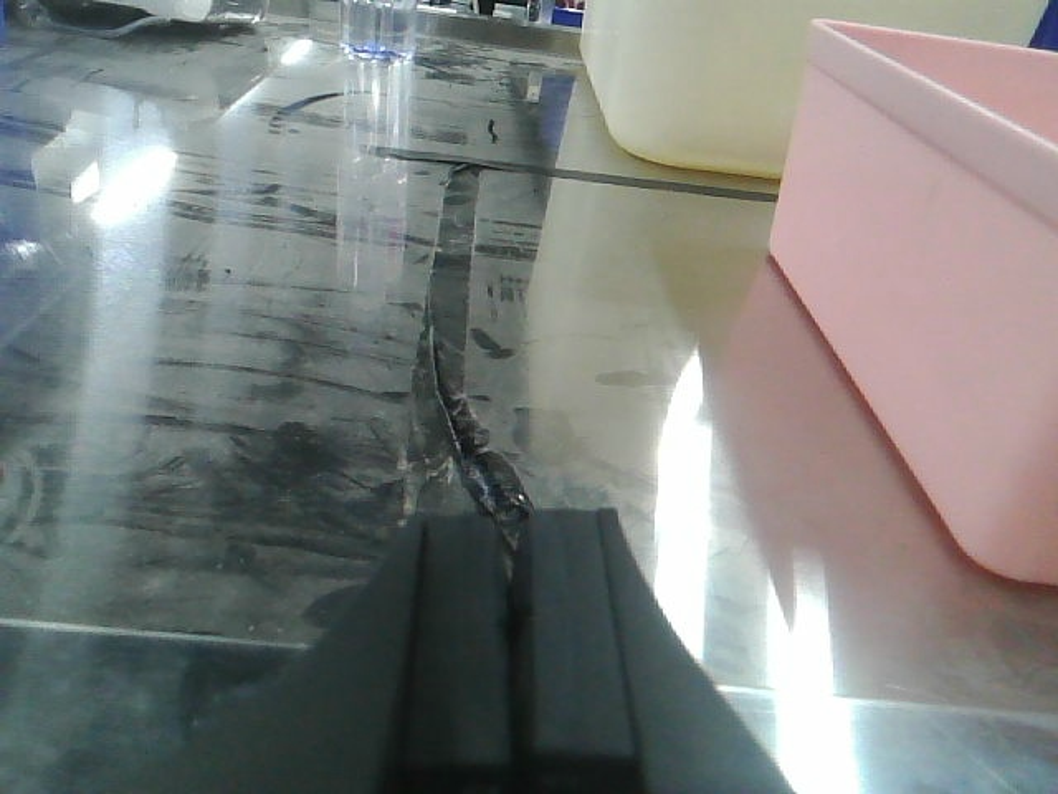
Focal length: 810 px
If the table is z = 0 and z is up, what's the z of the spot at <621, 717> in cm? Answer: 8.0 cm.
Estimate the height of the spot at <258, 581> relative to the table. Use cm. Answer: 0.0 cm.
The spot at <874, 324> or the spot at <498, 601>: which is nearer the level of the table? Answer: The spot at <874, 324>.
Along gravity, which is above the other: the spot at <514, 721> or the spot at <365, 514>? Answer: The spot at <514, 721>.
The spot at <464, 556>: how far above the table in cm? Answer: 7.4 cm.
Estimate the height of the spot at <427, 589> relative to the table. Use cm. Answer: 7.4 cm.
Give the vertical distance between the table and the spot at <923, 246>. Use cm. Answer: 6.3 cm.
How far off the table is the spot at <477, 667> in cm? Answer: 7.5 cm.
